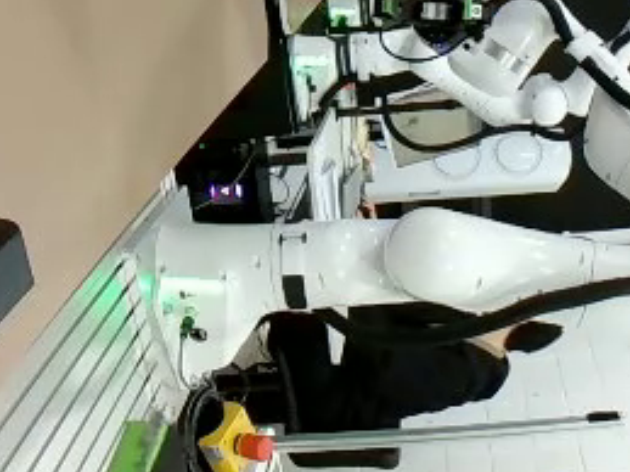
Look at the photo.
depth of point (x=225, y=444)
about 44.3 inches
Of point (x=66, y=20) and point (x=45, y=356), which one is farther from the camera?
point (x=45, y=356)
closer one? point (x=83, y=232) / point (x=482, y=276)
point (x=83, y=232)
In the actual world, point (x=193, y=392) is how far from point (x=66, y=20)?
about 26.3 inches
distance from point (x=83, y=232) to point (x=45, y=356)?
about 10.7 inches
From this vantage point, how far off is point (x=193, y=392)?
about 43.7 inches
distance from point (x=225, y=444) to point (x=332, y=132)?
about 58.1 inches
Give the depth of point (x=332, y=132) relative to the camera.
about 97.6 inches
